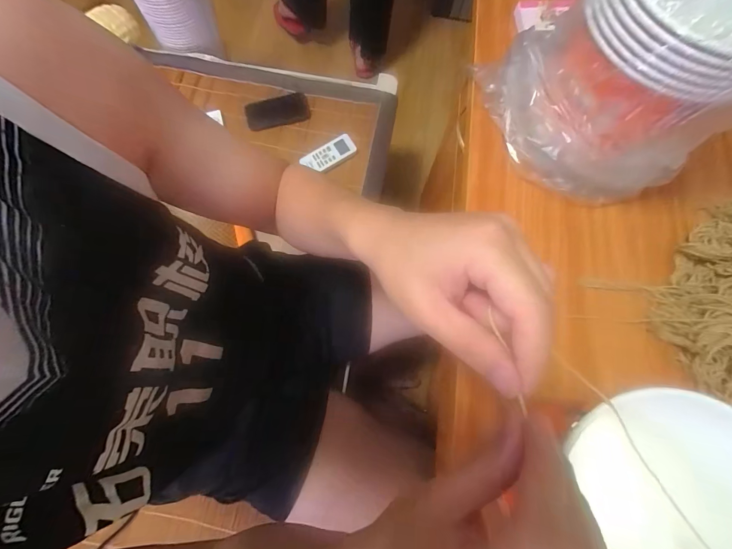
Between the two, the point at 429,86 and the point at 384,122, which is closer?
the point at 384,122

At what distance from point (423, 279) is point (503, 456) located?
9.1 centimetres

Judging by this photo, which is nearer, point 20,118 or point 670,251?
point 20,118

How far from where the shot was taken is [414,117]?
165.5cm

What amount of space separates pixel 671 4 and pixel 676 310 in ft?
0.900

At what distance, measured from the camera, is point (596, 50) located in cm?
27.3

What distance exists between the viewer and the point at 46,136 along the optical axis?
0.627 ft

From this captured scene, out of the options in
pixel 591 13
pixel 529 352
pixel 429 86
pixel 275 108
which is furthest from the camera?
pixel 429 86

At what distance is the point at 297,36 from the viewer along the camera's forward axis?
4.485ft

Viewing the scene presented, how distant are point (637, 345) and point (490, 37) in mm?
518

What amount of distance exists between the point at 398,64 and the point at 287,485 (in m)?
1.729

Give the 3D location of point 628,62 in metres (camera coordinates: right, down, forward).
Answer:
(0.205, -0.165, 0.255)

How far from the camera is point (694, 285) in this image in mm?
343

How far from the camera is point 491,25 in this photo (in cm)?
52.8

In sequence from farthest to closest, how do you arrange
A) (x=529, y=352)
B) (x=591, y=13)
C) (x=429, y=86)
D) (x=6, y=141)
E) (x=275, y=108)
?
(x=429, y=86)
(x=275, y=108)
(x=591, y=13)
(x=6, y=141)
(x=529, y=352)

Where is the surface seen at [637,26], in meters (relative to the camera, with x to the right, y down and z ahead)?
(0.203, -0.185, 0.245)

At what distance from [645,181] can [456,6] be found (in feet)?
4.742

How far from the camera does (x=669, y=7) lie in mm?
226

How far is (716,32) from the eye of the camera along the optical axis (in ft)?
0.719

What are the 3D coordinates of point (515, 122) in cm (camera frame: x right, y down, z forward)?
(16.8, -17.0, 36.8)

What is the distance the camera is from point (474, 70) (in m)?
0.421

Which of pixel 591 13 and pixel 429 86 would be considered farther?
pixel 429 86

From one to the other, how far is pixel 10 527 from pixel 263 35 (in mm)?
1964
